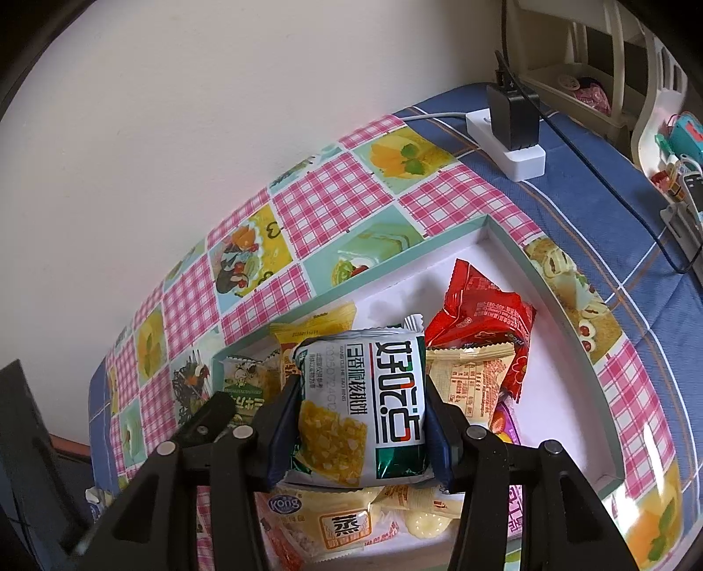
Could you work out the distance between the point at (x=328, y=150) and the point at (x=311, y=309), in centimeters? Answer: About 25.0 centimeters apart.
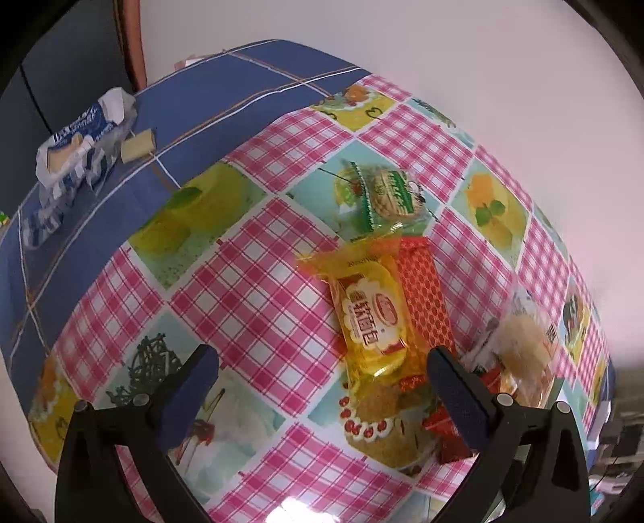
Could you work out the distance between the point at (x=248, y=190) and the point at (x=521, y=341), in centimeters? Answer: About 24.9 centimeters apart.
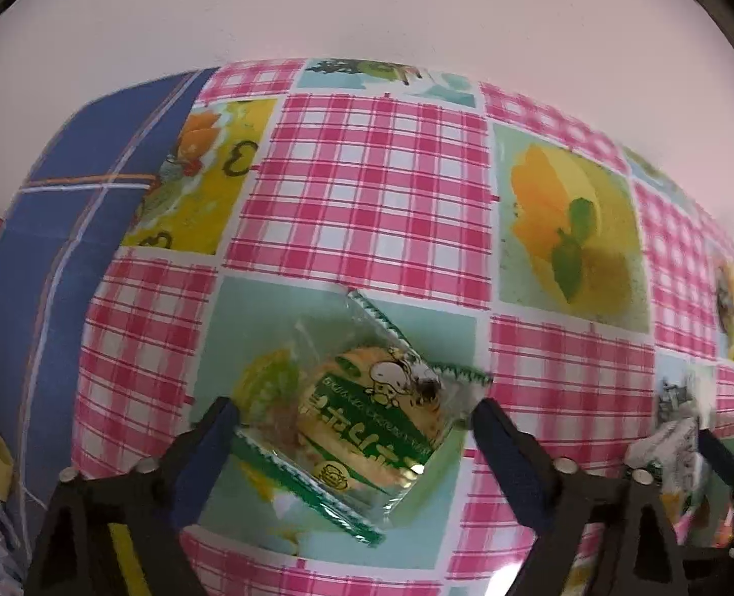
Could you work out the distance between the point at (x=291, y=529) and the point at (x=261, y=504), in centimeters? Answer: About 1.4 centimeters apart.
